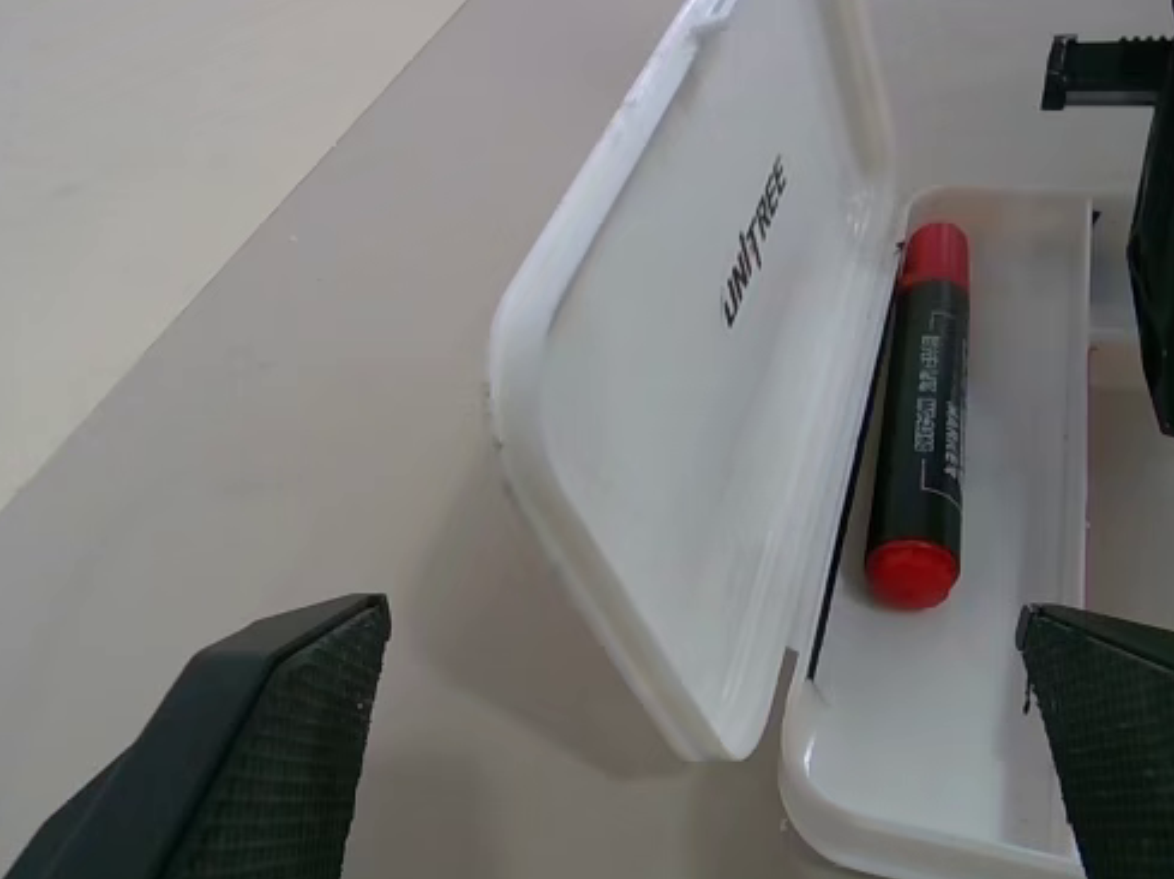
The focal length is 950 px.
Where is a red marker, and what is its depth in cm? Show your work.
Position in the image: (918, 491)
Opposite edges: (884, 413), (963, 418)
Span in pixels = √((963 - 884)² + (418 - 413)²) = 79 px
Real span ≈ 1.5 cm
Distance = focal length × real span / span in pixels = 950 × 1.5 / 79 = 18.0 cm
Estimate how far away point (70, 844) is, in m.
0.059
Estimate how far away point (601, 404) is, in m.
0.113
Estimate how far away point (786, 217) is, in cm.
17.5
